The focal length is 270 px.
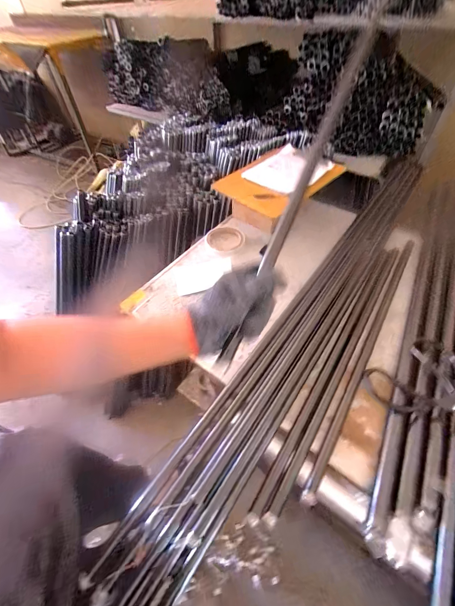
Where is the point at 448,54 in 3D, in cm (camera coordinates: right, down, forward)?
(55.5, -62.4, 67.0)

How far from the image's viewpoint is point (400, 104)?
0.771 m

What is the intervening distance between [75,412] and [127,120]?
177.8 cm

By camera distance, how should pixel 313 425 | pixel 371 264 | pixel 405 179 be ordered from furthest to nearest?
pixel 405 179, pixel 371 264, pixel 313 425

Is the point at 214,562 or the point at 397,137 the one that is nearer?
the point at 397,137

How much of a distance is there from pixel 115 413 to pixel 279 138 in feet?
4.281

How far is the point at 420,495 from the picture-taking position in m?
0.349

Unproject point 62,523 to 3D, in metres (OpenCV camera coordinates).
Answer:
(-0.180, 0.240, 0.295)

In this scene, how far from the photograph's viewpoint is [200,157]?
1.052m

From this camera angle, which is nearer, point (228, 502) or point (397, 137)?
point (228, 502)

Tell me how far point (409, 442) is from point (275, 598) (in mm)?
897

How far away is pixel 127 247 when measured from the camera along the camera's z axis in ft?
2.901

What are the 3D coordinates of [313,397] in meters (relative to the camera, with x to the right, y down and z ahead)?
(0.139, 0.154, 0.436)

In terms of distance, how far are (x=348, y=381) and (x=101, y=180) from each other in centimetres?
189.1

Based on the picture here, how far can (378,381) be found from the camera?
1.434 feet

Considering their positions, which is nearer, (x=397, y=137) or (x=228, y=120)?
(x=397, y=137)

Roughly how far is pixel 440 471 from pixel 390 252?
1.455 feet

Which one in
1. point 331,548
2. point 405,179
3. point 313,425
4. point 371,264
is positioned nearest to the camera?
point 313,425

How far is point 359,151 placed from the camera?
89.6 centimetres

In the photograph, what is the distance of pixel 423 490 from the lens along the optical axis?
35.0 cm

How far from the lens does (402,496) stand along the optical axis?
0.352m

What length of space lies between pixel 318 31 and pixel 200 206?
0.566 m

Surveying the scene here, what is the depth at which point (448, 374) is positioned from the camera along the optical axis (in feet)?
1.384
